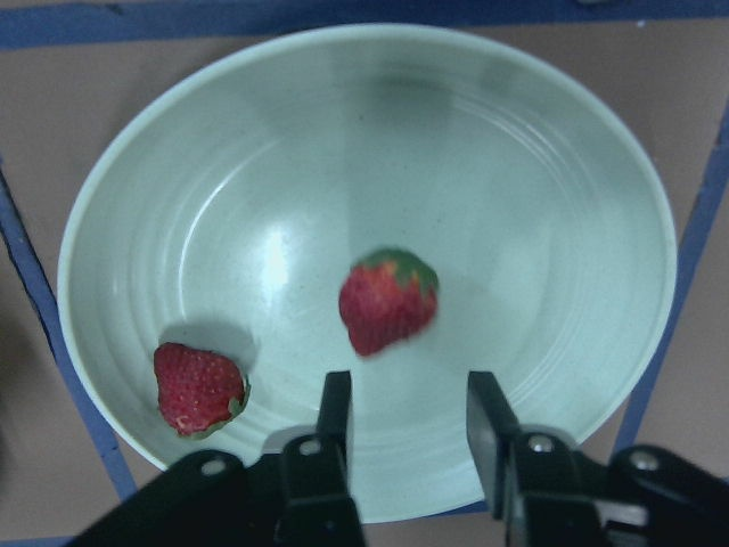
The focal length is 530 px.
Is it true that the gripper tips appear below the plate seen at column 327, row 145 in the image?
Yes.
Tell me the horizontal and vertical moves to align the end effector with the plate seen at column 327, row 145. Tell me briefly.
1.0 inches to the left and 2.9 inches up, roughly.
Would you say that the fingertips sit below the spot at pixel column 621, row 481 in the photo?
No.
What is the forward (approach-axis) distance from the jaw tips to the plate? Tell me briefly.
Close to 0.5 inches.
